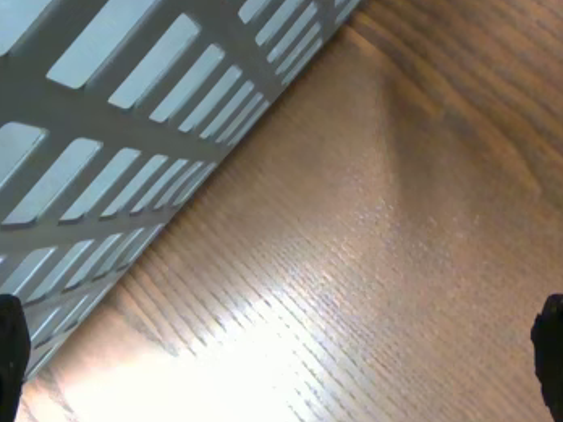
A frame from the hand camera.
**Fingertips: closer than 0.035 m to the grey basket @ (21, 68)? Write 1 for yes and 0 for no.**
0

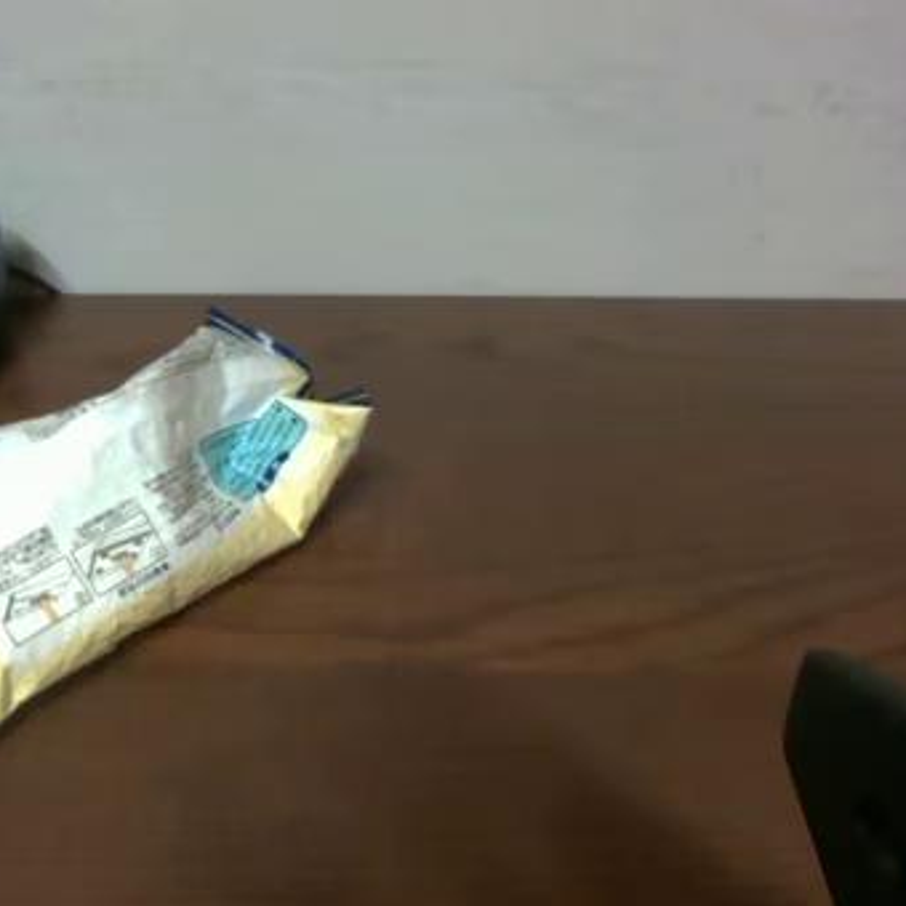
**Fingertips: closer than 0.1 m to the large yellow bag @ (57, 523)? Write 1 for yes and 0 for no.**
0

